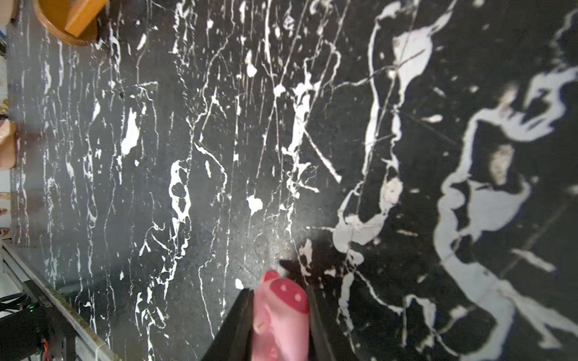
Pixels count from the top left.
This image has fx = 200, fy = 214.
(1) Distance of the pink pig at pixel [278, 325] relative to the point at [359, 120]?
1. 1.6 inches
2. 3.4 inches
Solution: 2
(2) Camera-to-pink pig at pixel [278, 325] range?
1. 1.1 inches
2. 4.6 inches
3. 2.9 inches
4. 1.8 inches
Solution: 3
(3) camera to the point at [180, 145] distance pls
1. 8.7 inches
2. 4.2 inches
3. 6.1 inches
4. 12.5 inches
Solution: 3
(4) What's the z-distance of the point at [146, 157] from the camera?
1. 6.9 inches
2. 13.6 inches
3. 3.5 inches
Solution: 1
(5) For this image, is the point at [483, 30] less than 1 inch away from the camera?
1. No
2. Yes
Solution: 1
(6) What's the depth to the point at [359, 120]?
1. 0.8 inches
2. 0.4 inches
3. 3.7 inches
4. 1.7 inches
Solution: 3
